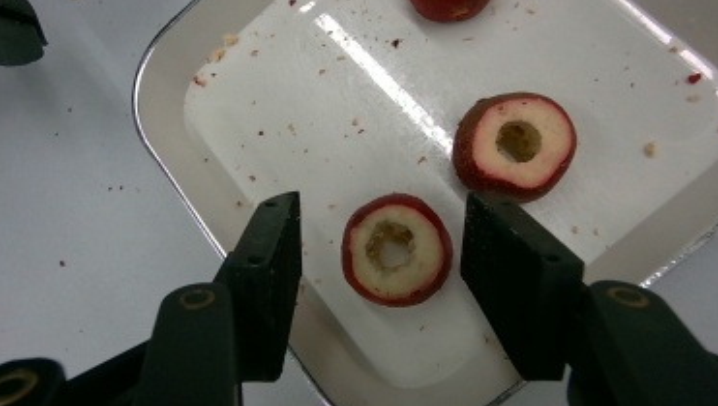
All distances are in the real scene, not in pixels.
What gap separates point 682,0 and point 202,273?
0.544 ft

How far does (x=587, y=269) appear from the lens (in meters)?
0.119

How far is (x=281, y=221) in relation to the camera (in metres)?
0.087

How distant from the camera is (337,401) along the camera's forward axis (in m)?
0.113

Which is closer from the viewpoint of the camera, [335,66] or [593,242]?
[593,242]

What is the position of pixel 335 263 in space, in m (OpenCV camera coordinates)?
(-0.007, 0.019, 0.133)

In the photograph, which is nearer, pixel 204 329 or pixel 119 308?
pixel 204 329

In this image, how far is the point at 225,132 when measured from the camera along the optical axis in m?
0.146

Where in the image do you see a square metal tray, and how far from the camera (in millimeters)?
(169, 86), 144 millimeters

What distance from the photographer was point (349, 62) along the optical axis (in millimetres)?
140

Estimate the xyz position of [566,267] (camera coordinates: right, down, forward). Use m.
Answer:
(0.033, 0.010, 0.068)

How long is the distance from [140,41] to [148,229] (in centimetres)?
7.5

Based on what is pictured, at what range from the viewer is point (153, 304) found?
146 millimetres

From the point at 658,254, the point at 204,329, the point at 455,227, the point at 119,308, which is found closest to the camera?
the point at 204,329

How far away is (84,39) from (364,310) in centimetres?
15.7

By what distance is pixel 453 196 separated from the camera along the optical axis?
0.421 feet

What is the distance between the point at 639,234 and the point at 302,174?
0.324 feet

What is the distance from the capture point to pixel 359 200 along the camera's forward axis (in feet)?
0.439
